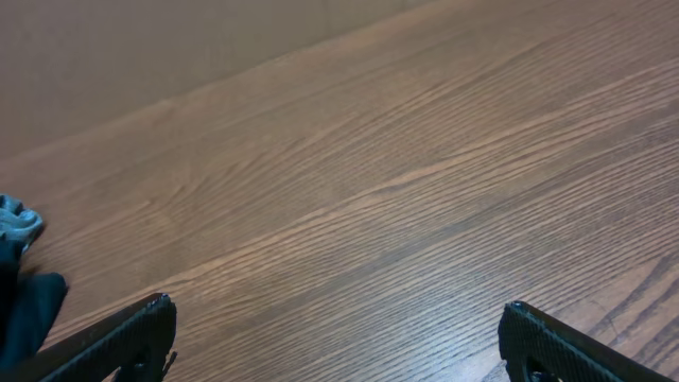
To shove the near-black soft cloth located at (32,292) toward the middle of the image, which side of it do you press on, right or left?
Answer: left
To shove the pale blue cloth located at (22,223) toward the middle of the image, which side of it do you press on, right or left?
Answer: left
